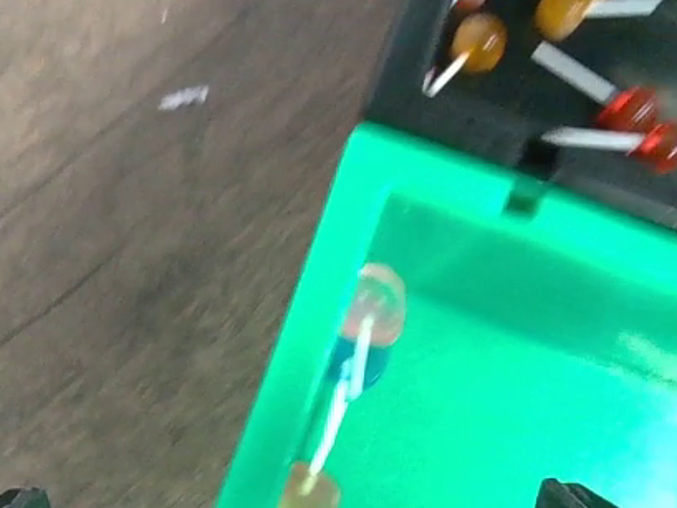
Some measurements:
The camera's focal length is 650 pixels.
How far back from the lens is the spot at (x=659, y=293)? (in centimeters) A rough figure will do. Estimated at 13 centimeters.
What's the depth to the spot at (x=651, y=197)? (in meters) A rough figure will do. That's 0.13 meters.
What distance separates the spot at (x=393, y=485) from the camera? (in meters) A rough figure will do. 0.19 meters, roughly.
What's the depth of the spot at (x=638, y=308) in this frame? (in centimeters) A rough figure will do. Roughly 14 centimeters from the viewpoint.
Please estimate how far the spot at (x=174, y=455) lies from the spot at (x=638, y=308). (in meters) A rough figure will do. Estimated: 0.13 meters.
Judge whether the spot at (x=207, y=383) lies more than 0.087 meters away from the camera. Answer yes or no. yes
